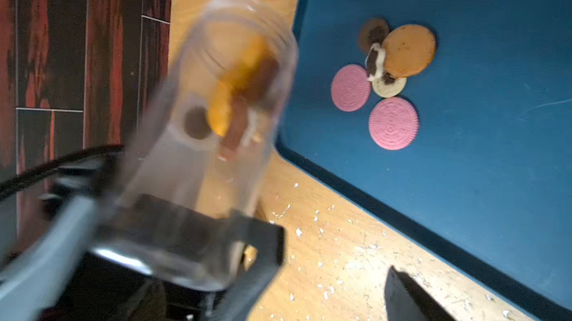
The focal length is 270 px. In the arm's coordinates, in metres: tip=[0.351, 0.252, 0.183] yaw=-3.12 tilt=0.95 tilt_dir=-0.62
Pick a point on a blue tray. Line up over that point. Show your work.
Blue tray: at (519, 186)
Spot straight below the gripper: (441, 213)
Gap right in the image ≈ 0.046 m
Gap up in the image ≈ 0.024 m
Image right, in the arm's axes = (cos(yaw), sin(yaw)) = (cos(-3.12), sin(-3.12)) = (-1.000, -0.022)
Image up, in the arm's axes = (-sin(yaw), cos(yaw)) = (0.022, -1.000)
Move = gap right × image right + gap up × image up = 0.046 × (-1.000, -0.022) + 0.024 × (0.022, -1.000) = (-0.045, -0.025) m
Goal = tip + move = (0.351, 0.252) + (-0.045, -0.025) = (0.306, 0.227) m
Distance to move = √((-0.045)² + (-0.025)²) = 0.051 m
Lined up before moving (within 0.02 m)? 0.051 ≥ 0.02, so no
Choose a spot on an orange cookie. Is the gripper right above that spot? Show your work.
Orange cookie: at (409, 43)
Spot straight below the gripper: (441, 213)
Gap right in the image ≈ -0.017 m
Gap up in the image ≈ 0.126 m
Image right, in the arm's axes = (cos(yaw), sin(yaw)) = (cos(-3.12), sin(-3.12)) = (-1.000, -0.022)
Image up, in the arm's axes = (-sin(yaw), cos(yaw)) = (0.022, -1.000)
Move = gap right × image right + gap up × image up = -0.017 × (-1.000, -0.022) + 0.126 × (0.022, -1.000) = (0.020, -0.126) m
Goal = tip + move = (0.351, 0.252) + (0.020, -0.126) = (0.371, 0.126) m
Distance to move = √(0.020² + (-0.126)²) = 0.128 m
Lined up (within 0.02 m)? 0.128 ≥ 0.02, so no
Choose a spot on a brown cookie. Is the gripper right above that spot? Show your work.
Brown cookie: at (374, 31)
Spot straight below the gripper: (441, 213)
Gap right in the image ≈ -0.050 m
Gap up in the image ≈ 0.146 m
Image right, in the arm's axes = (cos(yaw), sin(yaw)) = (cos(-3.12), sin(-3.12)) = (-1.000, -0.022)
Image up, in the arm's axes = (-sin(yaw), cos(yaw)) = (0.022, -1.000)
Move = gap right × image right + gap up × image up = -0.050 × (-1.000, -0.022) + 0.146 × (0.022, -1.000) = (0.053, -0.145) m
Goal = tip + move = (0.351, 0.252) + (0.053, -0.145) = (0.404, 0.107) m
Distance to move = √(0.053² + (-0.145)²) = 0.154 m
Lined up (within 0.02 m)? 0.154 ≥ 0.02, so no
